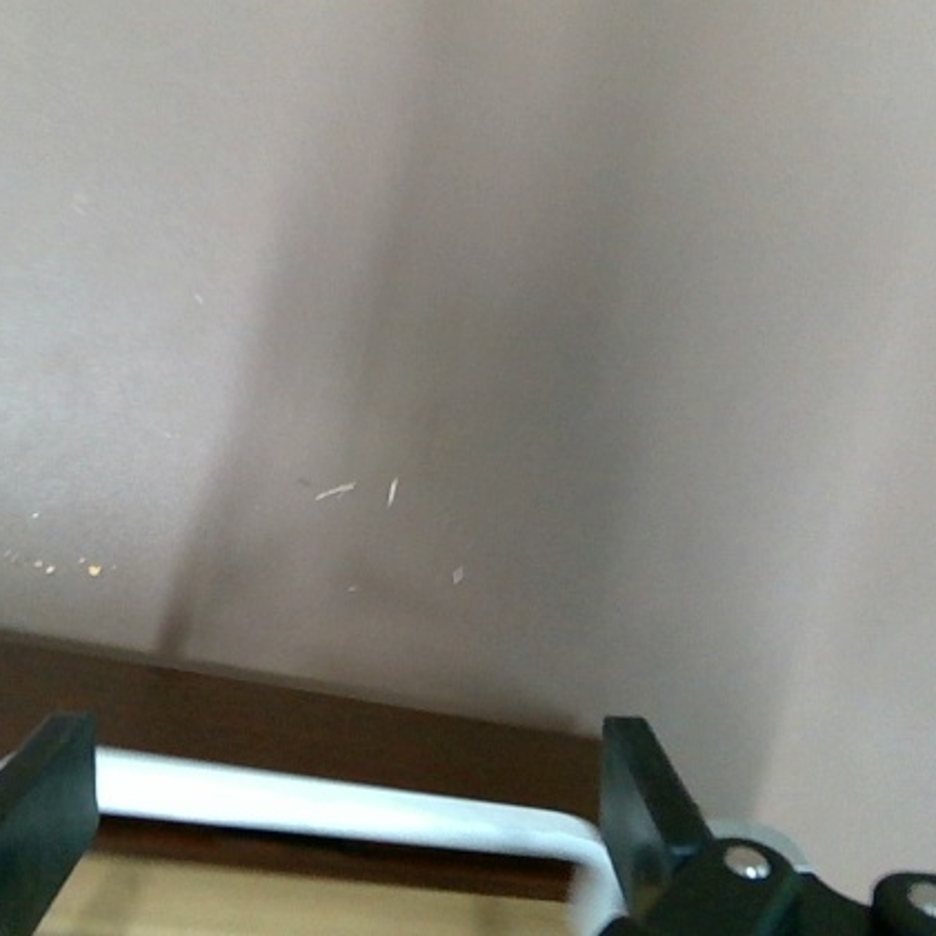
Question for the scene: gripper goes 0.87 inches ahead in its facing direction — is the handle located at 356,805 still beyond it? Write 1 for yes and 0 for no. 1
